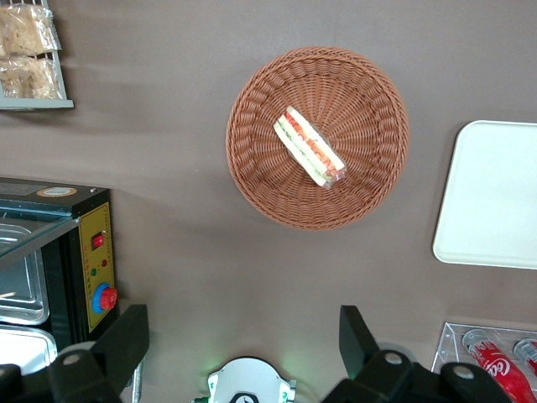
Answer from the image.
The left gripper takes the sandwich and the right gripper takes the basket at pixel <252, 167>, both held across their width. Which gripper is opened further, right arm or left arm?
Right arm.

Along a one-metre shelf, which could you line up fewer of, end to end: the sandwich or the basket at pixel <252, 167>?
The basket.

